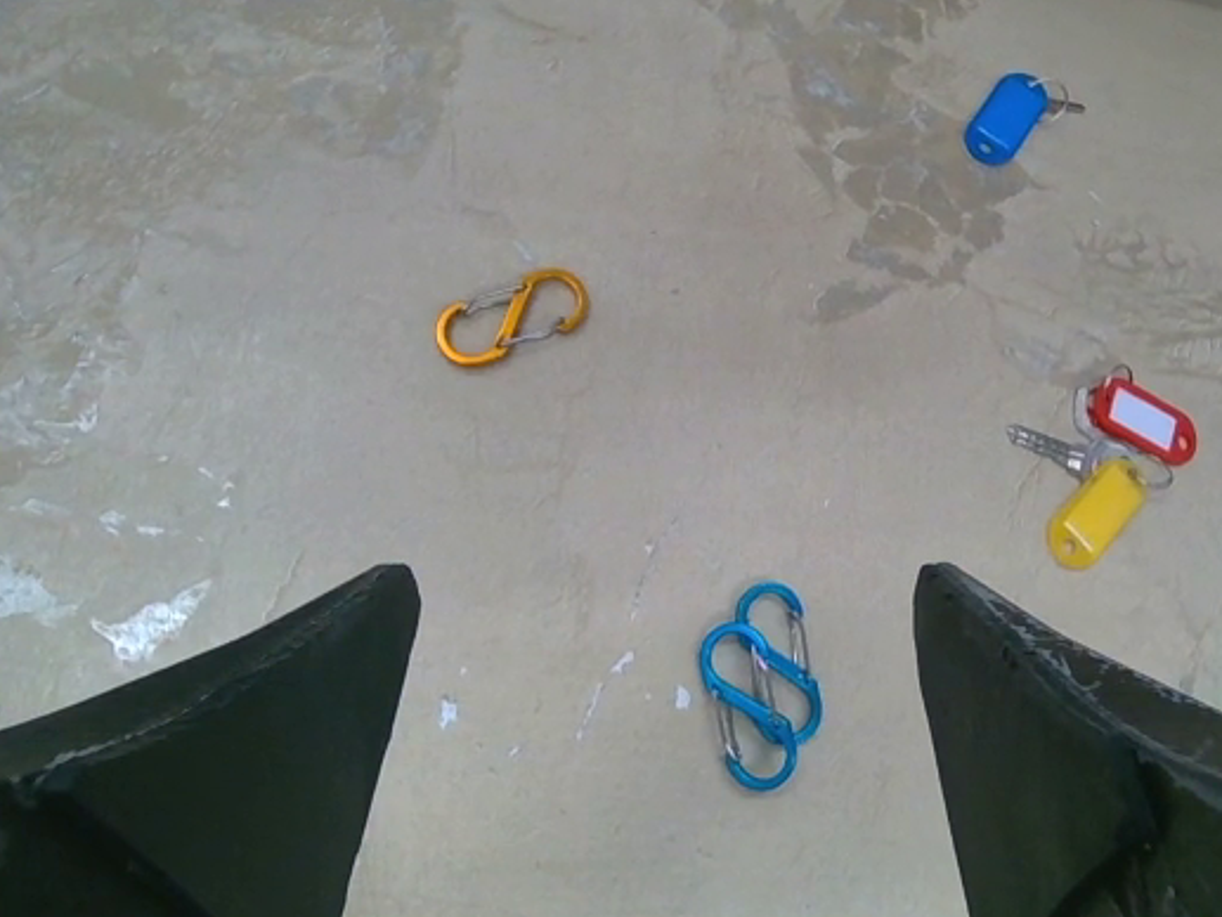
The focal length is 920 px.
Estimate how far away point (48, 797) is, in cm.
6.5
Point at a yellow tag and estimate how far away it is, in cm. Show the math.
Pixel: (1097, 511)
Edge pixels: (1071, 494), (1119, 533)
Size in pixels = sqrt((1119 - 1071)**2 + (533 - 494)**2) = 62 px
Real size ~ 2.3 cm
Distance from the camera = focal length * real size / size in pixels = 920 * 2.3 / 62 = 34.1 cm
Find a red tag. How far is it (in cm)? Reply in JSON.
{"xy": [1131, 412], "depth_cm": 35.2}
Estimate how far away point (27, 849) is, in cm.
6.3
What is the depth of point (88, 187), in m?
0.284
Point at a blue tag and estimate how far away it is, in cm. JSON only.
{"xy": [1015, 105], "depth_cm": 37.4}
